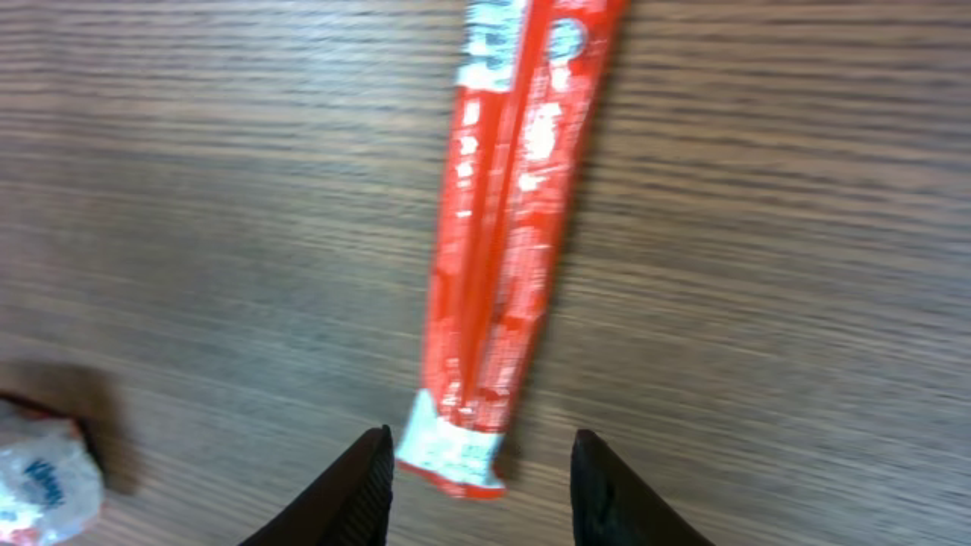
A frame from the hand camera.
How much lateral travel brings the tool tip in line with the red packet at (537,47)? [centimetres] 1.2 centimetres to the right
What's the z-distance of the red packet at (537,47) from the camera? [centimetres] ~10.1 centimetres
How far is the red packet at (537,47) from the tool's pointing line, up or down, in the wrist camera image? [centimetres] 7.1 centimetres up
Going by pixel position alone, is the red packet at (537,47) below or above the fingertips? above
